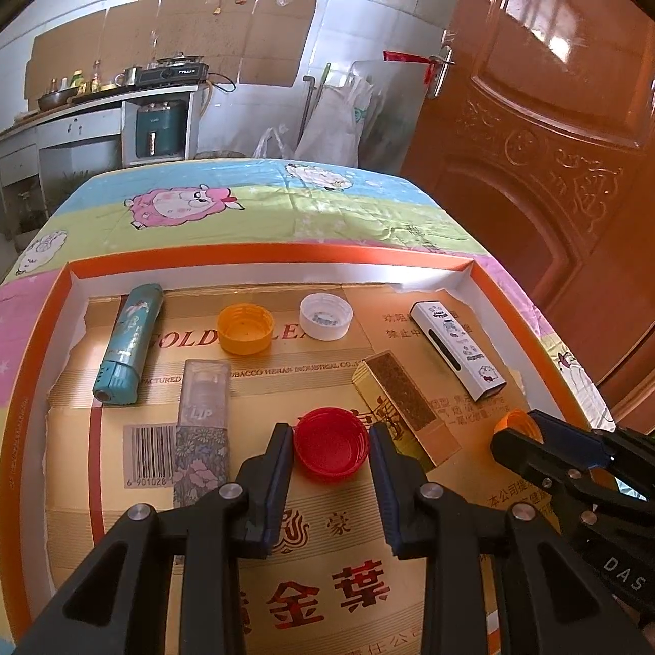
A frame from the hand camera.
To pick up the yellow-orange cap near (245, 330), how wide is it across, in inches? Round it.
It measures about 1 in.
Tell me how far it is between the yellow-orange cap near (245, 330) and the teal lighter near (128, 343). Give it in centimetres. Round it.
I get 6 cm.
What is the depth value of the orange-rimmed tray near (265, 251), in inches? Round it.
Roughly 7 in from the viewpoint.
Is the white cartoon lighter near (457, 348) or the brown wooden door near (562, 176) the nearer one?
The white cartoon lighter is nearer the lens.
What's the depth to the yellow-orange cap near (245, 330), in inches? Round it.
About 6 in.
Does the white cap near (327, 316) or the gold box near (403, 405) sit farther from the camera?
The white cap.
